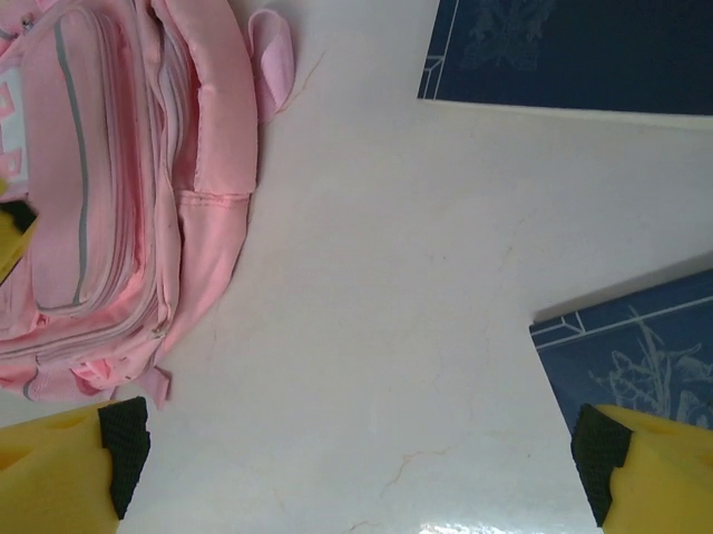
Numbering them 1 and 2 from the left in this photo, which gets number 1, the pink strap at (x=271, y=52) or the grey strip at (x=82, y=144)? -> The grey strip.
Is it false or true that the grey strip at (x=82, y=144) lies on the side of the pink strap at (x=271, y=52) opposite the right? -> True.
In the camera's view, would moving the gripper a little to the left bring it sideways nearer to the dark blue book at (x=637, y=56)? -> No.
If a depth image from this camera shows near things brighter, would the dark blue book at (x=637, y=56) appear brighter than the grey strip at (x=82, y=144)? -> Yes.
